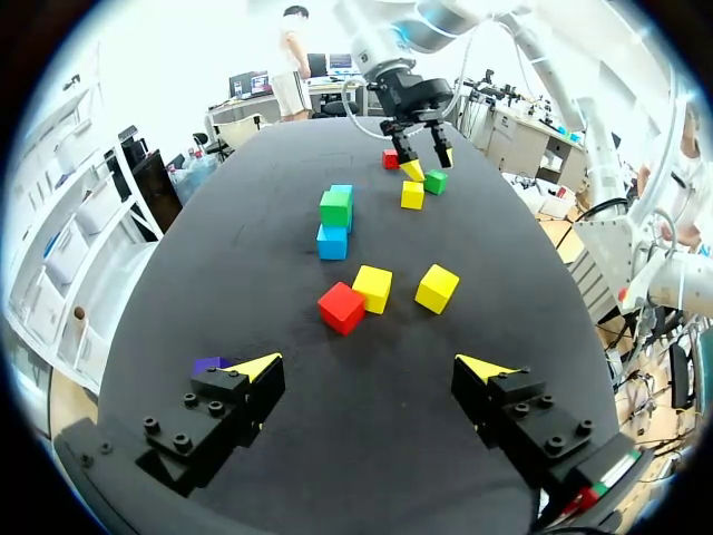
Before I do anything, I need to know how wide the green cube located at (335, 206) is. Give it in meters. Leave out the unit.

0.032

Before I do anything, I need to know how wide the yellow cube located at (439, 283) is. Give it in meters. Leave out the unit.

0.031

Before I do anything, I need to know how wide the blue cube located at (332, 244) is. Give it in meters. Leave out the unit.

0.032

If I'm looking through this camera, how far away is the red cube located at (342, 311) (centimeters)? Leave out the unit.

19.3

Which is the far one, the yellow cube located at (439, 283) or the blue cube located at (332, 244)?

blue cube

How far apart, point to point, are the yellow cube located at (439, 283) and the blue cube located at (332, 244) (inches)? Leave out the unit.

4.7

